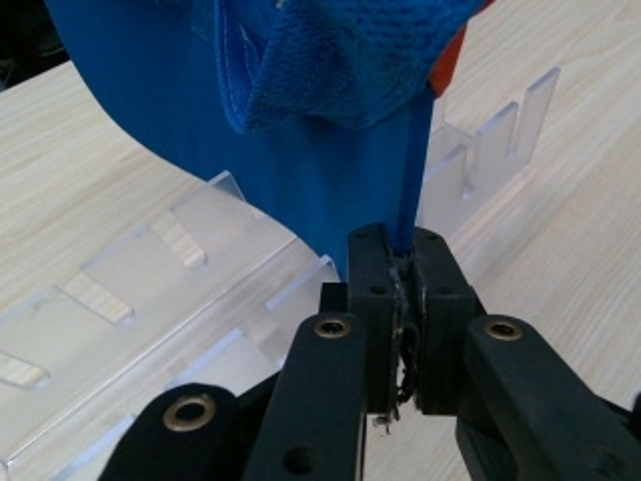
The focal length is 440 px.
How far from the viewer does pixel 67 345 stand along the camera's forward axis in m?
0.18

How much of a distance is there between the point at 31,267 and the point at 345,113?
24.1 cm

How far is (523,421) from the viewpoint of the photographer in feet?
0.17

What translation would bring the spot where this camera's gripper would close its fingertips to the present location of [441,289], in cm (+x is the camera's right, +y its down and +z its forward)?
(0.3, 0.3, -3.0)

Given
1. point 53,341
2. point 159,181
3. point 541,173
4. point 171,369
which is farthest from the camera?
point 159,181

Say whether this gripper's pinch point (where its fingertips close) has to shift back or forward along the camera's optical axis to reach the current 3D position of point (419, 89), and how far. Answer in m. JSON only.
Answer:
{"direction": "back", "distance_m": 0.029}

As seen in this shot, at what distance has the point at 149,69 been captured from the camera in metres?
0.17

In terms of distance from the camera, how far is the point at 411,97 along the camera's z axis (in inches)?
3.29

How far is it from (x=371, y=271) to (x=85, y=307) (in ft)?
0.45

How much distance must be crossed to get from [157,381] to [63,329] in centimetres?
4.9

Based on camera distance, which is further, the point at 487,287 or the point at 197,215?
the point at 487,287

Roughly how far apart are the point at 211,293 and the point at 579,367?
17.4 cm

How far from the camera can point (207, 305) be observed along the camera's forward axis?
223 millimetres

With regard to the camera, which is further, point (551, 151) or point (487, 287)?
point (551, 151)

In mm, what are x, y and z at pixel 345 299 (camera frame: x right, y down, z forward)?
(6, 13, 94)

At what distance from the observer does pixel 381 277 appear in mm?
86

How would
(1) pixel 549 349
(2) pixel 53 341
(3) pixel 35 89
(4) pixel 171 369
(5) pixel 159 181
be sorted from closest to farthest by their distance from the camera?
(1) pixel 549 349 < (2) pixel 53 341 < (4) pixel 171 369 < (5) pixel 159 181 < (3) pixel 35 89

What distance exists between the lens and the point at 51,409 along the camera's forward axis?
19.6cm

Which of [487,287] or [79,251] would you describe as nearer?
[487,287]

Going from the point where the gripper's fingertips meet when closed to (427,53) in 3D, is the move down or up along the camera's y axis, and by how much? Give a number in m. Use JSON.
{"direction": "up", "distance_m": 0.046}

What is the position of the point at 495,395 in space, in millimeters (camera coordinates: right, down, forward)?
(25, 22, 60)

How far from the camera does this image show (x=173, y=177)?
0.959 feet

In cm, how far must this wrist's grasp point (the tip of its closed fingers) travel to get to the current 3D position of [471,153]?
10.1

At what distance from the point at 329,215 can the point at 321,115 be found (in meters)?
0.05

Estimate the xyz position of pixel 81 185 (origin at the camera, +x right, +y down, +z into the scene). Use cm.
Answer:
(-15.8, -3.7, 30.0)

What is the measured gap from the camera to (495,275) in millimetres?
212

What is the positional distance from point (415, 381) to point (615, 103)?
290 mm
